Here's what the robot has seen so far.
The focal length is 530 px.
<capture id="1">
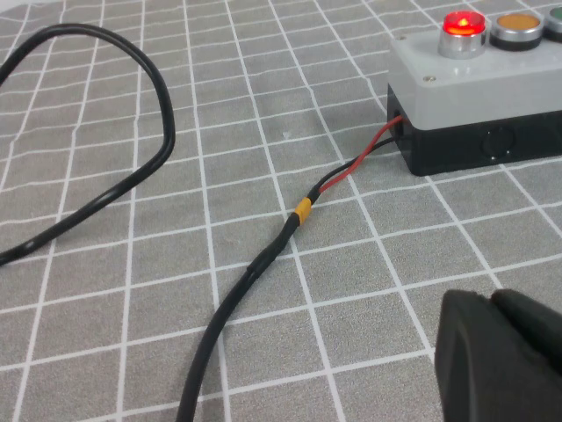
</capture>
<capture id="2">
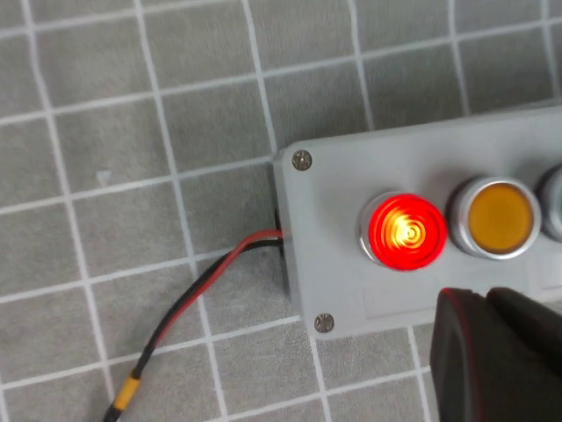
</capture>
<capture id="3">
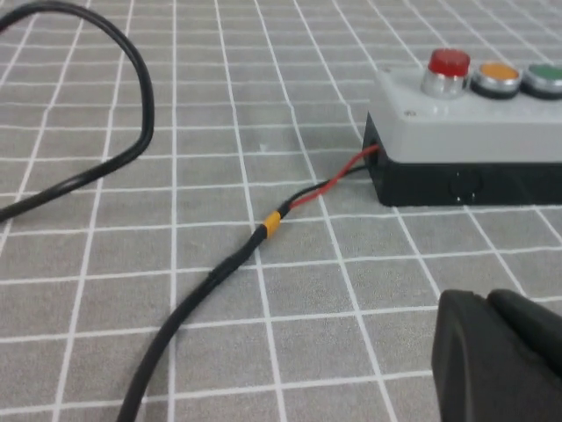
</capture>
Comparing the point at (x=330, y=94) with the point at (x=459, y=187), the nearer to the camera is the point at (x=459, y=187).
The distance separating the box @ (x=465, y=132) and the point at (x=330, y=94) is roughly 7.0 inches.
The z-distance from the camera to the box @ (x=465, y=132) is 12.6 inches.
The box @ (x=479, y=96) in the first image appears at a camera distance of 12.3 inches.
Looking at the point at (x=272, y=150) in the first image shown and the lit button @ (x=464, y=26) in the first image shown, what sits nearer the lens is the lit button @ (x=464, y=26) in the first image shown.
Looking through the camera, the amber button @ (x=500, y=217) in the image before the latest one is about 7.0 inches away.
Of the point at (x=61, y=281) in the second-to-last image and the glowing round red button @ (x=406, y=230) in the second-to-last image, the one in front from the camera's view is the glowing round red button @ (x=406, y=230) in the second-to-last image.
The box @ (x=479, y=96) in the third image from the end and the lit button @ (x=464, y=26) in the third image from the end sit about 1.7 inches from each other.
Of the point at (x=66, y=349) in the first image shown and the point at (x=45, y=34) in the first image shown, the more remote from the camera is the point at (x=45, y=34) in the first image shown.
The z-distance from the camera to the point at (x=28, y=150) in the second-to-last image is 9.3 inches.
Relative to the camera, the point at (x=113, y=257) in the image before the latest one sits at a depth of 9.5 inches.
